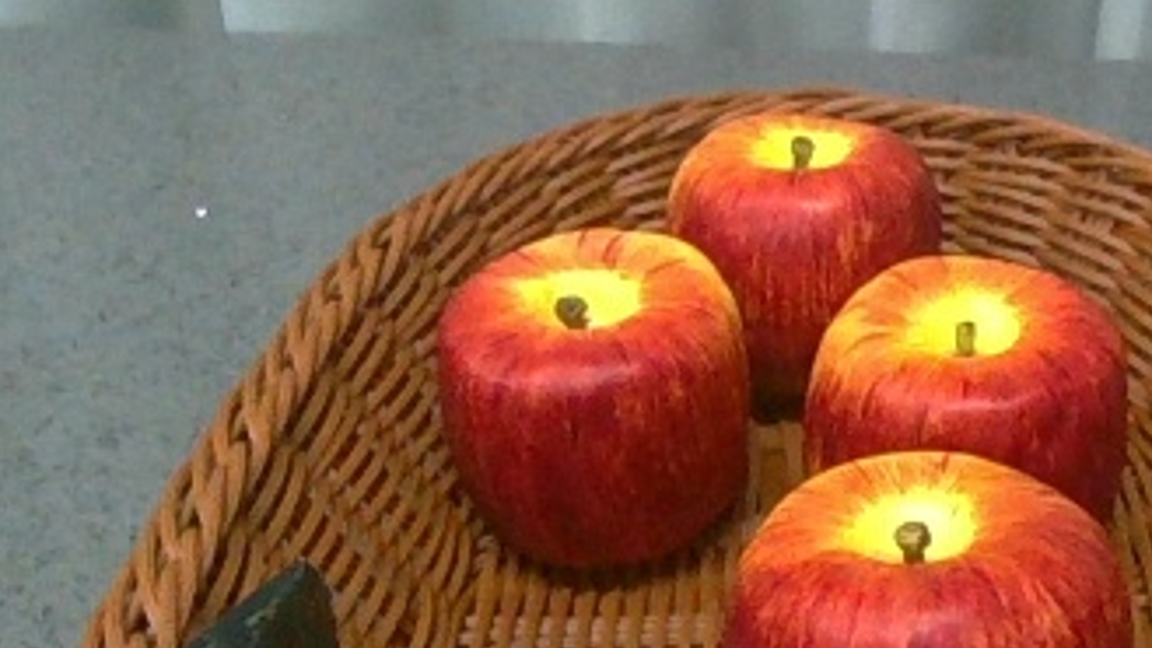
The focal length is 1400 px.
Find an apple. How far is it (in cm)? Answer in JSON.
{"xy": [590, 348], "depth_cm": 28.0}
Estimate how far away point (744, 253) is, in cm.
32.9
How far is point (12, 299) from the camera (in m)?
0.434
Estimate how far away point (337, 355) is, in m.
0.302
